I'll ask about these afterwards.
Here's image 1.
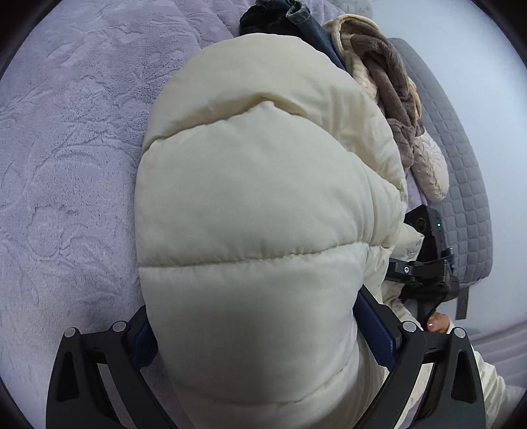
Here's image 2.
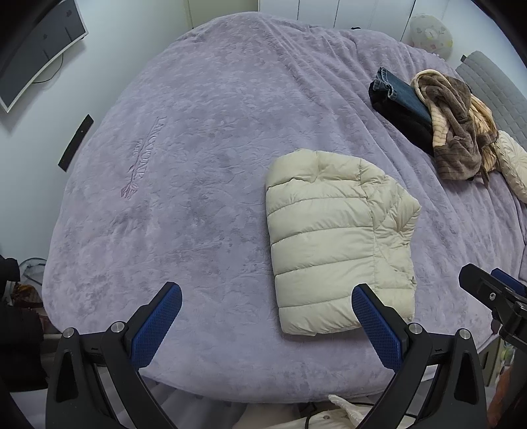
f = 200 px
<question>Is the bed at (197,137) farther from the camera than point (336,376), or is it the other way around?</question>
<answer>The bed at (197,137)</answer>
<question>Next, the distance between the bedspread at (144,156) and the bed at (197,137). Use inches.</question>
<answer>5.4in</answer>
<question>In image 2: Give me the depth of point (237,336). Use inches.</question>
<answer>11.0in</answer>
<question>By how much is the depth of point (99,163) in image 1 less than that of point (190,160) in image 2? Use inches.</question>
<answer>12.1in</answer>
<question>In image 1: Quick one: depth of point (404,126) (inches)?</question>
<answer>10.3in</answer>
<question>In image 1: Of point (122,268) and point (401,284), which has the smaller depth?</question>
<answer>Point (122,268)</answer>
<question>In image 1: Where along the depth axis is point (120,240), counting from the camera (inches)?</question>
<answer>3.4in</answer>
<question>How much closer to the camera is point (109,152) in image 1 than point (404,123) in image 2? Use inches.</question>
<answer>14.0in</answer>
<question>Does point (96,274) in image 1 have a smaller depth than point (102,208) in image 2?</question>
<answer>Yes</answer>
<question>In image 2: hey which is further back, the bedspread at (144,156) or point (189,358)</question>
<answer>The bedspread at (144,156)</answer>
